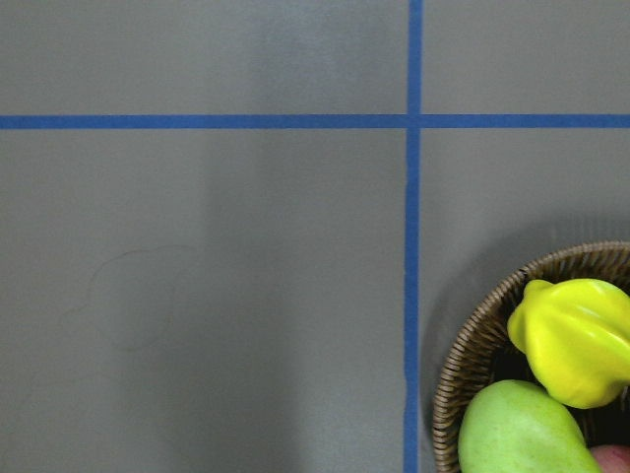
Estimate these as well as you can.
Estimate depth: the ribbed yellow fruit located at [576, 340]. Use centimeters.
25.2
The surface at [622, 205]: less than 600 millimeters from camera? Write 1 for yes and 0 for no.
1
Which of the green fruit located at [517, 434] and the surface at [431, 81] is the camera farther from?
surface at [431, 81]
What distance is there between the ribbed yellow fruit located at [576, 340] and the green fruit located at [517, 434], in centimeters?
6.1
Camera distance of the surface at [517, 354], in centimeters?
29.8
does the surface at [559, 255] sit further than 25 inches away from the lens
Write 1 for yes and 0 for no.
0
